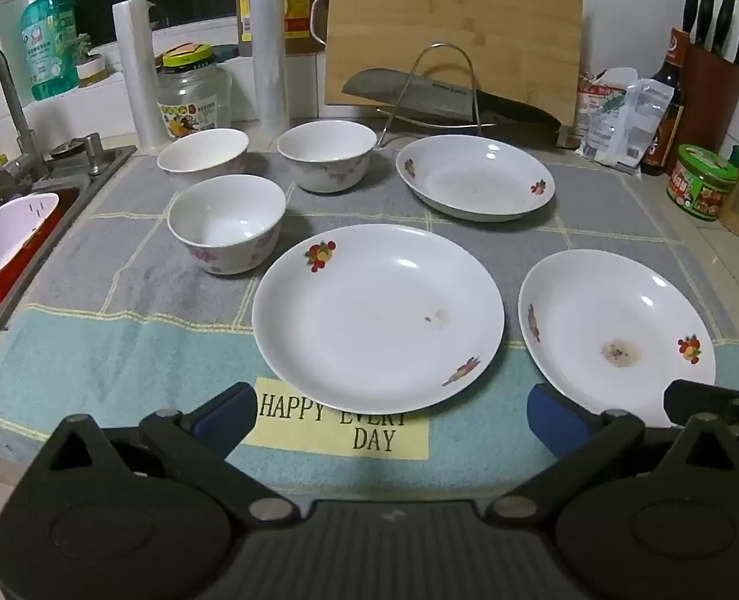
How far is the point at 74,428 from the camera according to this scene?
75 mm

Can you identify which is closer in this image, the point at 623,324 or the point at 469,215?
the point at 623,324

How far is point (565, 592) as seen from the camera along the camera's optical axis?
1.53 inches

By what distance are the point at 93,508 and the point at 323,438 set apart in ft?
0.685

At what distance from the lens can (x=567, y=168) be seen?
1.670ft

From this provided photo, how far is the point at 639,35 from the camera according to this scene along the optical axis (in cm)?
46.2

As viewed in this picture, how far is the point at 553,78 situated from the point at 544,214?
22.3cm

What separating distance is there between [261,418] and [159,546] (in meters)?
0.223

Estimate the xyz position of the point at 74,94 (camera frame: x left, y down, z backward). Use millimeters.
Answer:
(560, -373, -555)

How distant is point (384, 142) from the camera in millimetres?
547

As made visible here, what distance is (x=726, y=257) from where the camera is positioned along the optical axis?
1.270 ft

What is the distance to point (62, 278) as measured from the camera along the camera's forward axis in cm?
35.6

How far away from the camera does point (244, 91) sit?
581 millimetres

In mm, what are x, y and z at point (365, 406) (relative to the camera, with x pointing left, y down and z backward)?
(3, 65, -249)

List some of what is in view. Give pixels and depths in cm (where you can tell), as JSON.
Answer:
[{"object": "food stain", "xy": [620, 354], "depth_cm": 28.7}, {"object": "red-and-white basket", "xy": [3, 249]}, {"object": "cutting board", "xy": [454, 26], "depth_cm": 45.2}, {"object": "grey-blue mat", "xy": [120, 360], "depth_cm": 28.9}, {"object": "rack", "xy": [470, 91], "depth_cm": 48.0}, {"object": "knife block", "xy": [710, 88], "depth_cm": 40.2}]

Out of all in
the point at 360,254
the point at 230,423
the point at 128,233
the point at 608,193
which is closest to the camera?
the point at 230,423

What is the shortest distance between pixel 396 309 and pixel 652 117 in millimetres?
486

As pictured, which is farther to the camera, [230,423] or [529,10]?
[529,10]
